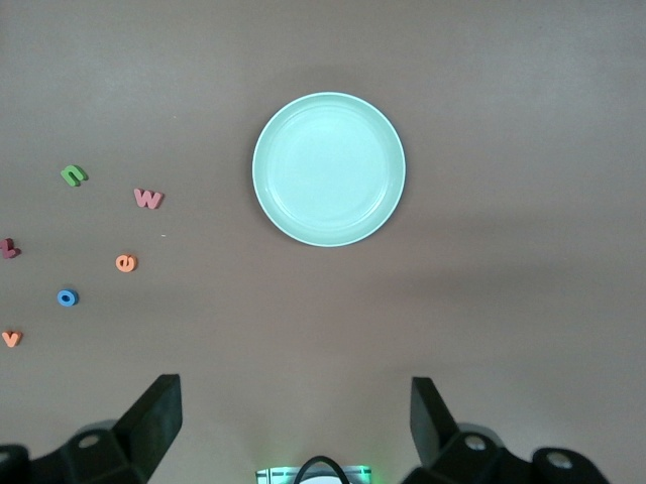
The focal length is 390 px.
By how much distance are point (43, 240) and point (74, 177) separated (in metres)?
0.11

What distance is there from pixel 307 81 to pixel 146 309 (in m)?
0.40

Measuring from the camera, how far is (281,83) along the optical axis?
0.50 m

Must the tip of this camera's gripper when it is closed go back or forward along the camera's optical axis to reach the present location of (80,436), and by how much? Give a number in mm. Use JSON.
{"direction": "back", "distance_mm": 57}

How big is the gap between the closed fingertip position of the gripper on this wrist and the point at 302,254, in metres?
0.40

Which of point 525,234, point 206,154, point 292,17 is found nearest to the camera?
point 292,17

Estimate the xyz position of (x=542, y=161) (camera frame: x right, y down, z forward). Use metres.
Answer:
(0.297, -0.112, 0.532)

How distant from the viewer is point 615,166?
1.755 feet

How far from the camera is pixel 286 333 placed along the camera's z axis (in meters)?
0.60

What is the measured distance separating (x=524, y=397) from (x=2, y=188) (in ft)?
2.76

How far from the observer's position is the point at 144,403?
0.12 meters

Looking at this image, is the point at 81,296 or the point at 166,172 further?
the point at 81,296

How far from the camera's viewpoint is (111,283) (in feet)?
1.87

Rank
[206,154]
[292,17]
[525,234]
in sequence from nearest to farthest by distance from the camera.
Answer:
[292,17] < [206,154] < [525,234]

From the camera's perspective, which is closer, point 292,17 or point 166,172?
point 292,17

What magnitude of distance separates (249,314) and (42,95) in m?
0.40

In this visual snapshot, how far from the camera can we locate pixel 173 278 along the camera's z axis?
1.868 ft

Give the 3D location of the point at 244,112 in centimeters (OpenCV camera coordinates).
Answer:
(-10.5, -17.1, 50.8)

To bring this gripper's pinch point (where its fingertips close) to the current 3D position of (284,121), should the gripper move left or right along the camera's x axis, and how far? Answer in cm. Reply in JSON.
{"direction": "left", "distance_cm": 4.2}

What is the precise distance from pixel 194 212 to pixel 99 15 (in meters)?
0.26

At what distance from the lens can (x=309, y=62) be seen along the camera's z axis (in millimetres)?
493

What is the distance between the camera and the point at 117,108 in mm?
503

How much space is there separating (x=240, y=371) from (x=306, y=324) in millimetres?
133

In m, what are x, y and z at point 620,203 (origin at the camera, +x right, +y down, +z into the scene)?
(0.419, -0.057, 0.549)

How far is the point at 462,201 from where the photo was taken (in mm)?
544

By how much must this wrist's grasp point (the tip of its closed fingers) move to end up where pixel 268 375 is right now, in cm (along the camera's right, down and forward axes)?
(-7.8, 14.9, 45.2)

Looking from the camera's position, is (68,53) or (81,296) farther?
(81,296)
